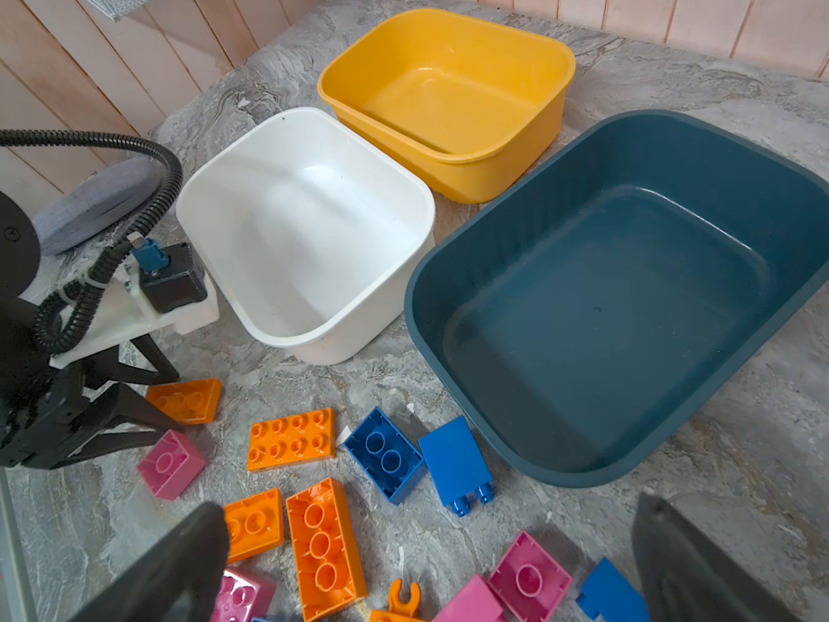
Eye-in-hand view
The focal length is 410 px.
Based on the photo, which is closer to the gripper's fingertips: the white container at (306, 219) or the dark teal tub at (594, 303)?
The dark teal tub
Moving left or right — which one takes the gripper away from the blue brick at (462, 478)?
Left
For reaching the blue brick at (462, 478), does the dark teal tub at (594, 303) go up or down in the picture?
Down
